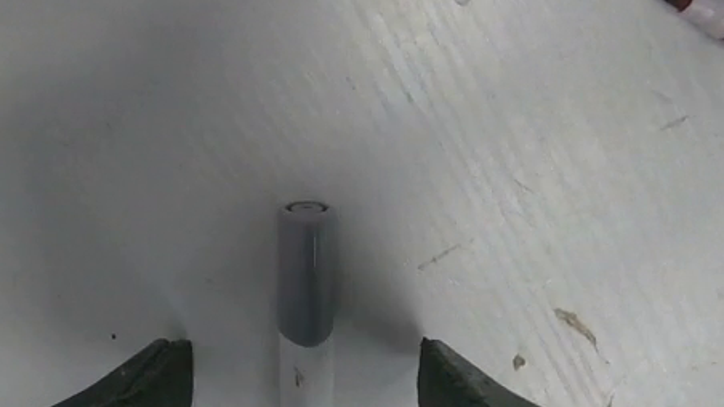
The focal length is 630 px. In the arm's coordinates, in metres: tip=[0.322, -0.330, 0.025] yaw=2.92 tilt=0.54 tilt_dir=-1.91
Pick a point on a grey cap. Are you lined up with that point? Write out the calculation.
Grey cap: at (306, 276)
Going straight down, the gripper lands at: (301, 345)
Gap right in the image ≈ 0.001 m
Gap up in the image ≈ 0.020 m
Image right, in the arm's axes = (cos(yaw), sin(yaw)) = (cos(2.92), sin(2.92)) = (-0.976, 0.220)
Image up, in the arm's axes = (-sin(yaw), cos(yaw)) = (-0.220, -0.976)
Move = gap right · image right + gap up · image up = 0.001 · (-0.976, 0.220) + 0.020 · (-0.220, -0.976) = (-0.005, -0.019) m
Target = tip + move = (0.322, -0.330) + (-0.005, -0.019) = (0.317, -0.349) m
Distance to move = √((-0.005)² + (-0.019)²) = 0.01965 m
Lined up (within 0.02 m)? 0.01965 < 0.02, so yes
